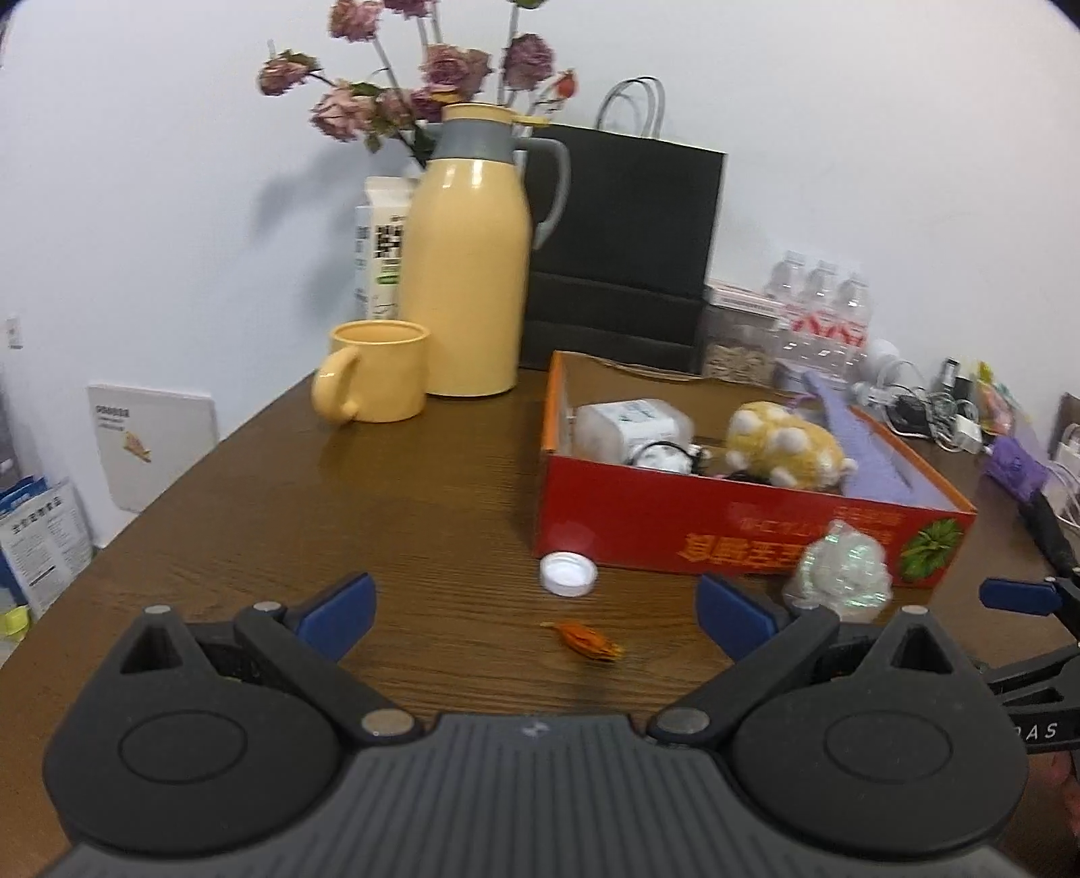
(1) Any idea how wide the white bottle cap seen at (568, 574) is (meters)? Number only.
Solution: 0.032
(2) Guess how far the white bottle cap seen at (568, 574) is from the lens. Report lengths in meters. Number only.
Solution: 0.273
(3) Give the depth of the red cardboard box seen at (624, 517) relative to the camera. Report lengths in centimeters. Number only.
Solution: 27.7
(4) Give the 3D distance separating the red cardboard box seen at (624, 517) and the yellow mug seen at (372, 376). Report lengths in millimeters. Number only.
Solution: 264
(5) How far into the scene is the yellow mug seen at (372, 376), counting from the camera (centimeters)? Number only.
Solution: 42.5
